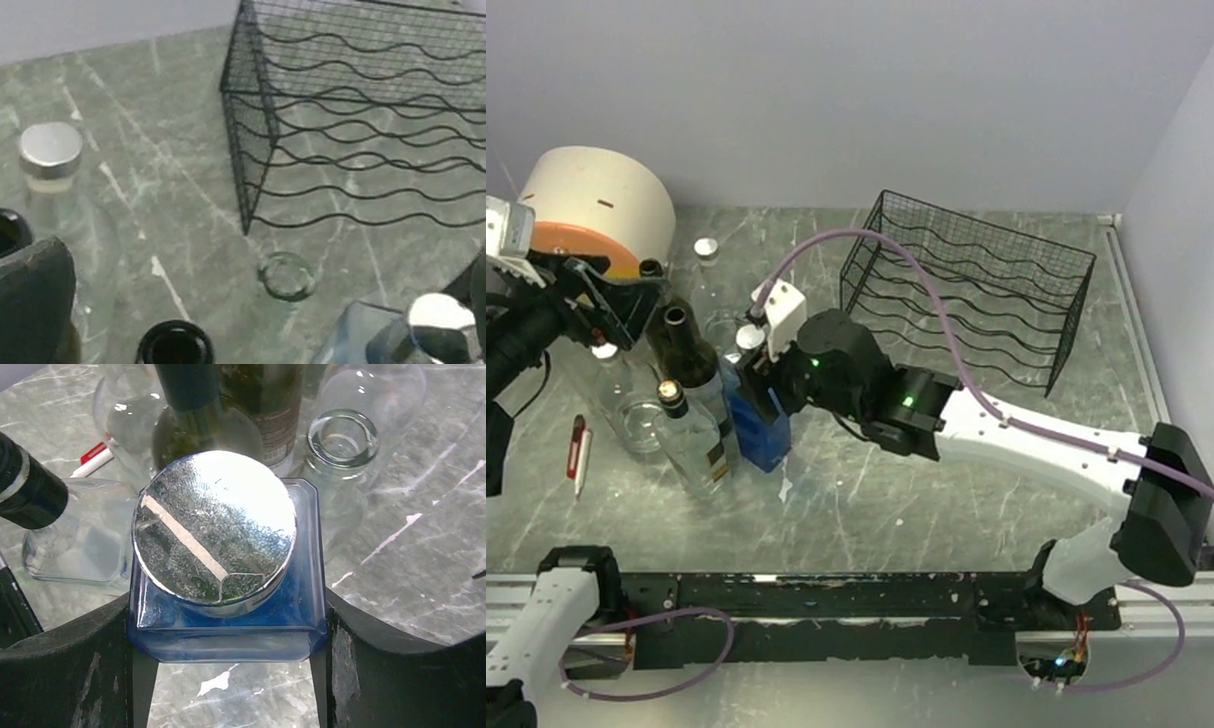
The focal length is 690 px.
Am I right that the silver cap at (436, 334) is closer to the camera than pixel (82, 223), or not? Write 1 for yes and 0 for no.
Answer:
1
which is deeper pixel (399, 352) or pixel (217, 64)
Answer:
pixel (217, 64)
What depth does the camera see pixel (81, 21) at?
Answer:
74.5 cm
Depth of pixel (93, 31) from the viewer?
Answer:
76.4 cm
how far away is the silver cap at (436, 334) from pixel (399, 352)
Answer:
1.7 cm
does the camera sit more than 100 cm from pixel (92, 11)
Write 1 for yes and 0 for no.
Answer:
0
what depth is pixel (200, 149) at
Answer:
71.7 cm
